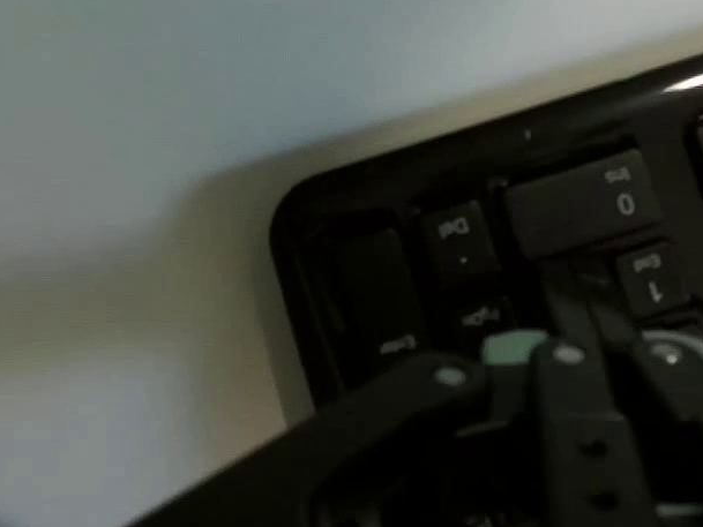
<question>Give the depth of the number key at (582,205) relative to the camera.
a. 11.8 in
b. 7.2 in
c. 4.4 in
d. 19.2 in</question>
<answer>b</answer>
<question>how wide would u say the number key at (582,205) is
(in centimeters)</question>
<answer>1.7 cm</answer>
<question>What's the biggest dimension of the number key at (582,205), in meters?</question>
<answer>0.032 m</answer>
